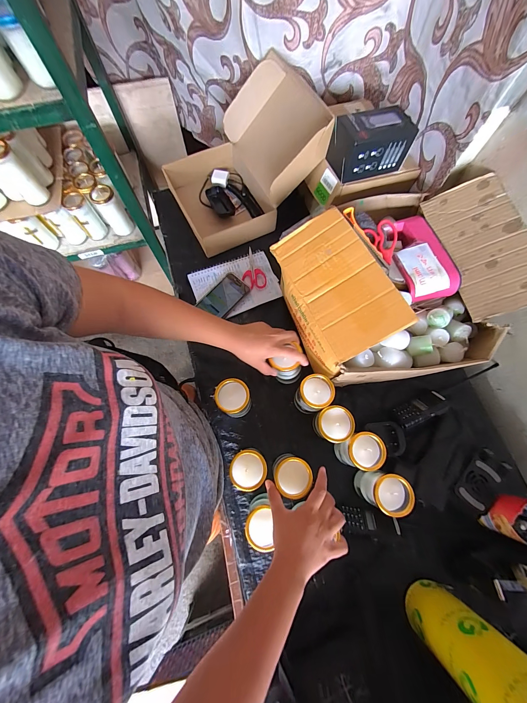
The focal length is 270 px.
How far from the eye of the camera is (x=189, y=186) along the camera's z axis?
777 mm

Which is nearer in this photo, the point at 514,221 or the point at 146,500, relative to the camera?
the point at 146,500

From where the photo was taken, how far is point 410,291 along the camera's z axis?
0.499 meters

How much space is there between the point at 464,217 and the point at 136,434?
0.677 m

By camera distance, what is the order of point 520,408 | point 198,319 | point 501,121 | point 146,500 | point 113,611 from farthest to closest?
1. point 520,408
2. point 501,121
3. point 198,319
4. point 146,500
5. point 113,611

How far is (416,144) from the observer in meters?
0.613

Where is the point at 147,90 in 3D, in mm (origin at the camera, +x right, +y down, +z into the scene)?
(-384, -862, 890)

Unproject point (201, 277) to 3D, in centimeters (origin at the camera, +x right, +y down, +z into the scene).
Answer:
(-15.9, -18.9, 68.6)

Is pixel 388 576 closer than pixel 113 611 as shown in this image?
No

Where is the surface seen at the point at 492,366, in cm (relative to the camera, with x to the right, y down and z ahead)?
(52.5, 3.4, 61.7)

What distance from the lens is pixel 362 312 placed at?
471 millimetres

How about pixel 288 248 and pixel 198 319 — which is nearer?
pixel 198 319

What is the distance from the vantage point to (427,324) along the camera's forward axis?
52.5 centimetres

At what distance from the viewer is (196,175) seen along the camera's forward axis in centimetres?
78.9

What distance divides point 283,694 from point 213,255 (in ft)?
2.765

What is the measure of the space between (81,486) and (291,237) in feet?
1.661

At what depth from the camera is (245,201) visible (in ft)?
2.515

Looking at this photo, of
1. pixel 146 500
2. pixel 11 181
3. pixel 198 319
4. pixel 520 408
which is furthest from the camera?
pixel 11 181

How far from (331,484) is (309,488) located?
0.429ft

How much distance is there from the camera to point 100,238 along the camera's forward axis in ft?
3.021

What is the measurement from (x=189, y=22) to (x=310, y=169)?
47.7 centimetres

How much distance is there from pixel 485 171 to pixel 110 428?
0.764 m

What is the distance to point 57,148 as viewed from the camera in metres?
0.852
